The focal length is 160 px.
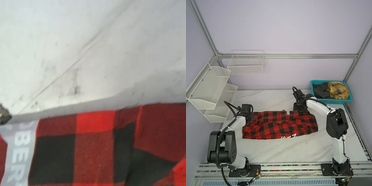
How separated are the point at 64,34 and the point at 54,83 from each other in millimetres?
45

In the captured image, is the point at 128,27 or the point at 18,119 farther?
the point at 18,119

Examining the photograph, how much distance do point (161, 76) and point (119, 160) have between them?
0.263ft

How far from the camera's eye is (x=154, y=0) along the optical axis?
0.456ft

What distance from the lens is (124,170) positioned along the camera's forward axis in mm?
123

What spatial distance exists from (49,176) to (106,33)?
129mm

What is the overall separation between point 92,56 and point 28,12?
72 millimetres

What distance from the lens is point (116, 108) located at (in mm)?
153

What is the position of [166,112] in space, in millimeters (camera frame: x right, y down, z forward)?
(61, 15, 124)

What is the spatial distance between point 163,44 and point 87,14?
0.074m

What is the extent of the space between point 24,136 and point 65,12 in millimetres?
116

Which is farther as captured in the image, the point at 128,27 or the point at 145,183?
the point at 128,27

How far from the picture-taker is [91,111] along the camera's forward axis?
0.519 feet

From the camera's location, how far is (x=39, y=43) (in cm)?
16.4

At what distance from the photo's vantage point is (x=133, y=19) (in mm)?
144

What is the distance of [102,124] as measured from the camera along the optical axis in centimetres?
13.9

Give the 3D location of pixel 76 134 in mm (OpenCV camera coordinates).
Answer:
(-14, 35, 142)

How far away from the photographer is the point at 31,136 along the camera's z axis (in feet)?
0.505

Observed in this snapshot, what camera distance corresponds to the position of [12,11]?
0.168 m

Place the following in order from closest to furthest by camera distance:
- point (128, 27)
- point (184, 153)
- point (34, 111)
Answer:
point (184, 153) → point (128, 27) → point (34, 111)

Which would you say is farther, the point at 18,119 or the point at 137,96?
the point at 18,119

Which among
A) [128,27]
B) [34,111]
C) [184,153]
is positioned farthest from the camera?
[34,111]

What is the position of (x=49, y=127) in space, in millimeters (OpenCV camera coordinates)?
(-40, 31, 152)
